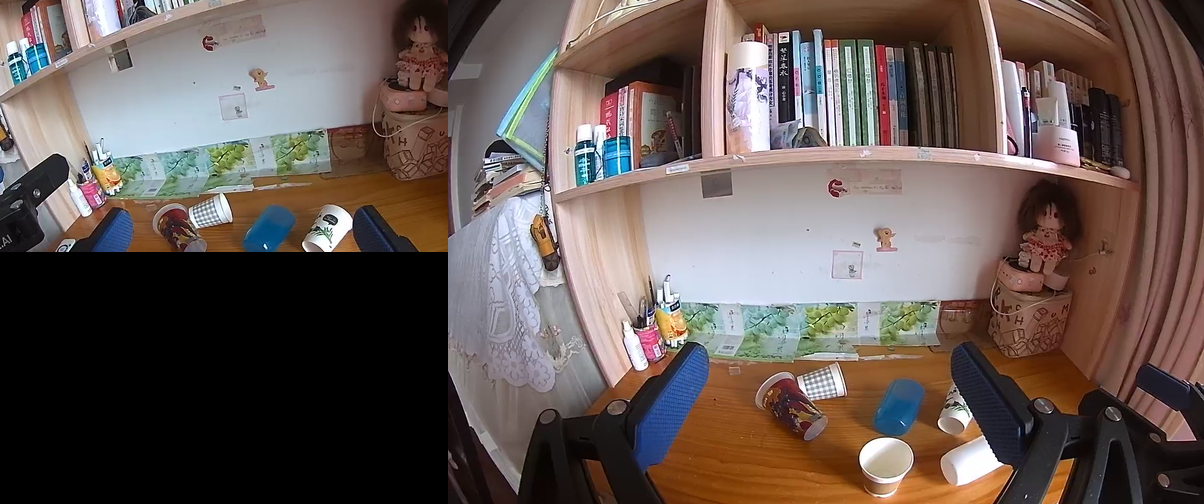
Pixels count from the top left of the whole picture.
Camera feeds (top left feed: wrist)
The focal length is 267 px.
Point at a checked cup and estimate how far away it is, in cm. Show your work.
Pixel: (210, 211)
Opposite edges: (207, 199), (212, 226)
Span in the image = √((212 - 207)² + (226 - 199)²) = 27 px
Actual span ≈ 6.2 cm
Distance = focal length × actual span / span in the image = 267 × 6.2 / 27 = 61.3 cm
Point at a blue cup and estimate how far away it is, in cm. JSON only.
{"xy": [268, 230], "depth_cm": 46.9}
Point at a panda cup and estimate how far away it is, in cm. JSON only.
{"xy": [327, 230], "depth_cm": 42.5}
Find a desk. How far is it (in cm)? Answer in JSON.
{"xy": [434, 215], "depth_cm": 42.7}
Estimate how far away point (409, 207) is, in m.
0.476
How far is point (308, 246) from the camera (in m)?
0.439
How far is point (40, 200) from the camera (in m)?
0.113
